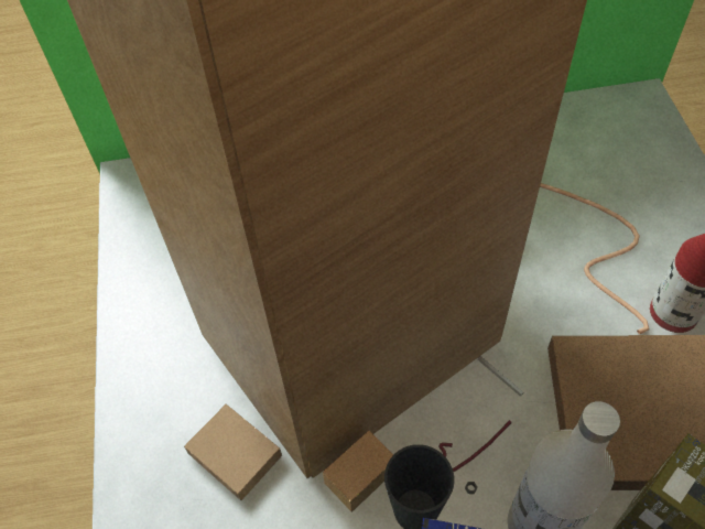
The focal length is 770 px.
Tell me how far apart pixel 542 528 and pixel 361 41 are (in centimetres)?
54.8

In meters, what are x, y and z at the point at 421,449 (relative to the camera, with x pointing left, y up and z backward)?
(-0.074, -0.198, -0.824)

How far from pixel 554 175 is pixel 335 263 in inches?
26.10

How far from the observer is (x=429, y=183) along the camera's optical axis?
2.026ft

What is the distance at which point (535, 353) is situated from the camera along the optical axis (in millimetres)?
1004

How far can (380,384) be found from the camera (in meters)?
0.850

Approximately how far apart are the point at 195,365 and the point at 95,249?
3.507 ft

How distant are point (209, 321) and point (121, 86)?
0.361 meters

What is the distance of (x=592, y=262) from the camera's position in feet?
3.521

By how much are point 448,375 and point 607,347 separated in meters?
0.202

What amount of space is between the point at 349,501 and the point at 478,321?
0.839 feet

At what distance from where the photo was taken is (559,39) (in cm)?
59.2

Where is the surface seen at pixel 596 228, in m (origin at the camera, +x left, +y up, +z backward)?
(-0.354, 0.052, -1.115)

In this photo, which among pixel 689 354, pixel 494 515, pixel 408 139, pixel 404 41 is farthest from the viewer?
pixel 689 354

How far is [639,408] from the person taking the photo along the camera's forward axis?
0.919m

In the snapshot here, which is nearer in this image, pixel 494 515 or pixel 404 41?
pixel 404 41

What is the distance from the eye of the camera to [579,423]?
64.3cm

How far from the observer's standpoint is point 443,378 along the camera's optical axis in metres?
0.973

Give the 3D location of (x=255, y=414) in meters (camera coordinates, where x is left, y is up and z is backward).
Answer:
(0.123, -0.190, -0.969)

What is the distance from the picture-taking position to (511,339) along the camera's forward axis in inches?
40.02

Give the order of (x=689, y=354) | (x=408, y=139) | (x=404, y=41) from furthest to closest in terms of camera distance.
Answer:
(x=689, y=354), (x=408, y=139), (x=404, y=41)

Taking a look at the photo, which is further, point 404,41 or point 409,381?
point 409,381
